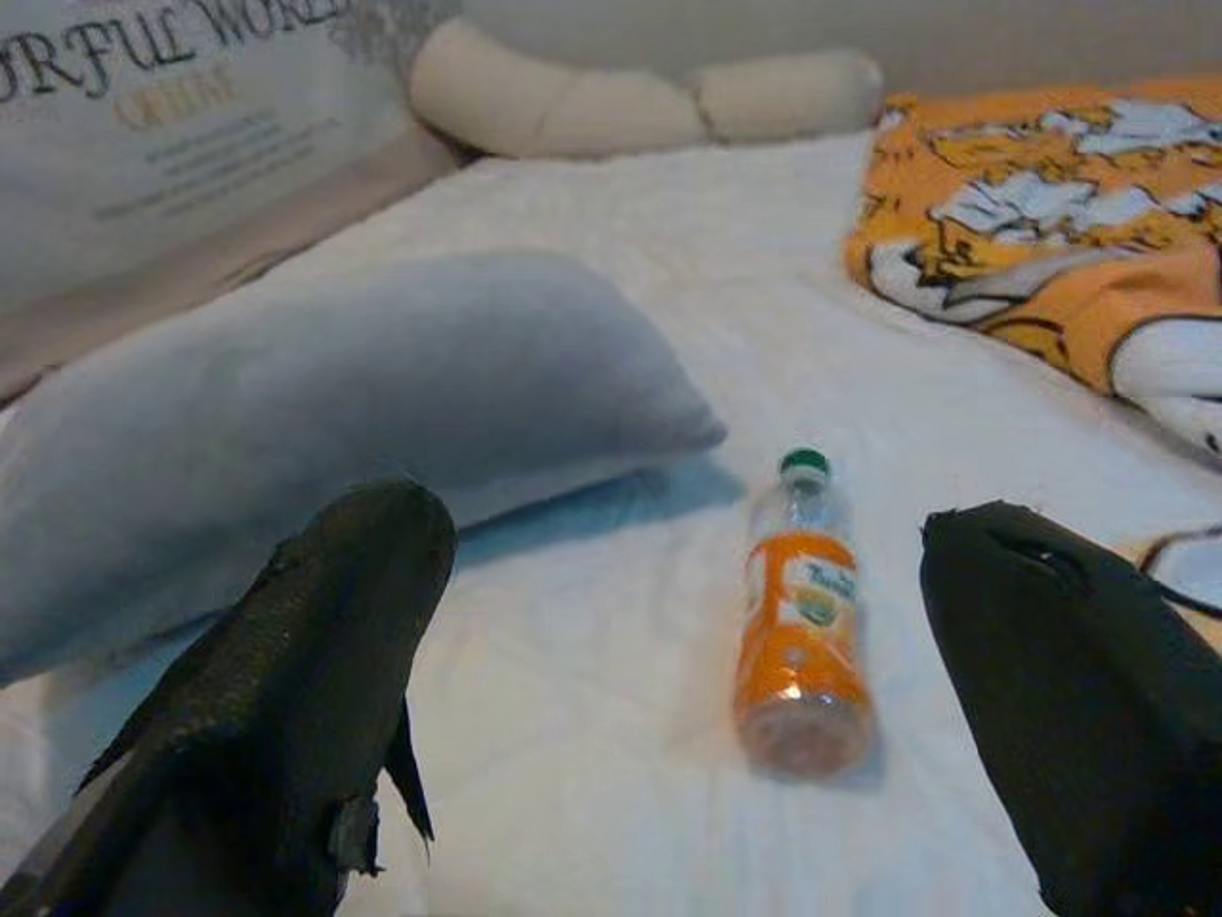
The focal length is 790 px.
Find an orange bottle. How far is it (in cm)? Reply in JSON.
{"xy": [802, 621], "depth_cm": 32.9}
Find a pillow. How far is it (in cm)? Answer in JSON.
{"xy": [174, 134], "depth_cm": 93.3}
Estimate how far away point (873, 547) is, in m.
0.428
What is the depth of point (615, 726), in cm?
36.3
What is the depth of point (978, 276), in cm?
60.4
